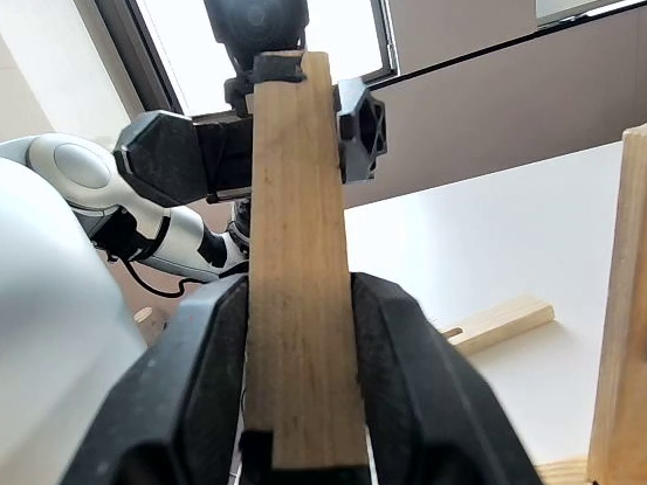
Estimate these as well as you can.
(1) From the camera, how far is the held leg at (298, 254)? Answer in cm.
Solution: 10.4cm
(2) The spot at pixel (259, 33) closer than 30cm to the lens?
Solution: yes
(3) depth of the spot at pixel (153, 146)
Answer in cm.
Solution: 14.9cm
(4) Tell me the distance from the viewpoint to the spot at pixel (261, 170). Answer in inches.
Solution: 4.8in
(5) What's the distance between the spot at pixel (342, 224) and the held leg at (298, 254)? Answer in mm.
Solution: 17mm
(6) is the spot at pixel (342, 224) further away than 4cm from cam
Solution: yes
